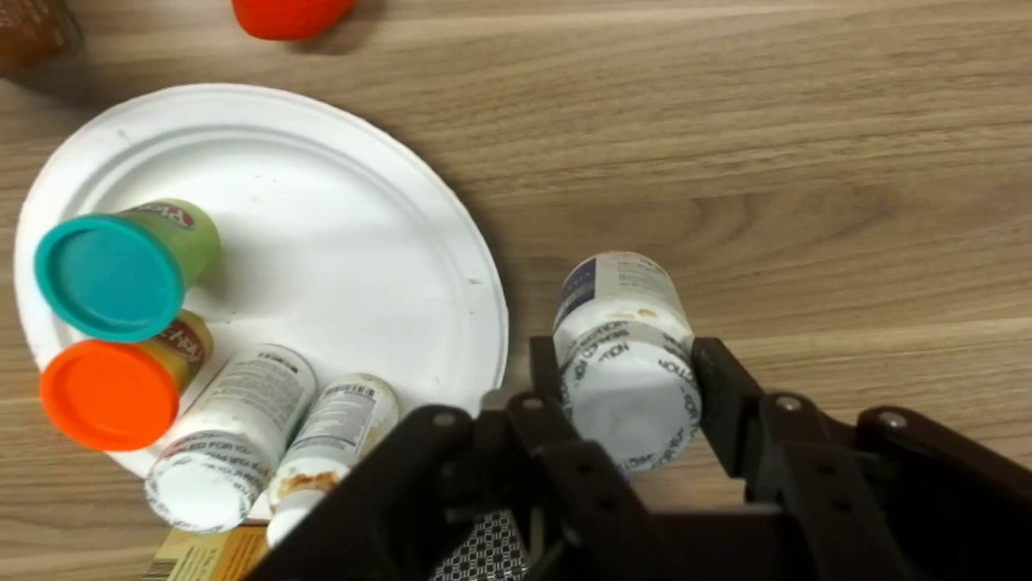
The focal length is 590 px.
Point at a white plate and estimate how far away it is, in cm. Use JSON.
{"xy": [346, 242], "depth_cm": 27.5}
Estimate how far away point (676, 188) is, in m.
0.272
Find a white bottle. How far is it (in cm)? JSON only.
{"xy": [625, 303], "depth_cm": 17.2}
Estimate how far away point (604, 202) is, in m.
0.274
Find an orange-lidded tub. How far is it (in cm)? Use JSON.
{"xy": [113, 396], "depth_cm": 24.3}
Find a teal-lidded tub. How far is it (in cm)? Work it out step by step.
Position in the image: (113, 277)
Opposite edges: (118, 212), (143, 340)
Size in pixels = √((143 - 118)² + (340 - 212)²) = 130 px
Actual size ≈ 5.0 cm
Depth = focal length · actual size / size in pixels = 590 · 5.0 / 130 = 22.7 cm
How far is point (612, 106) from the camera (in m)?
0.257
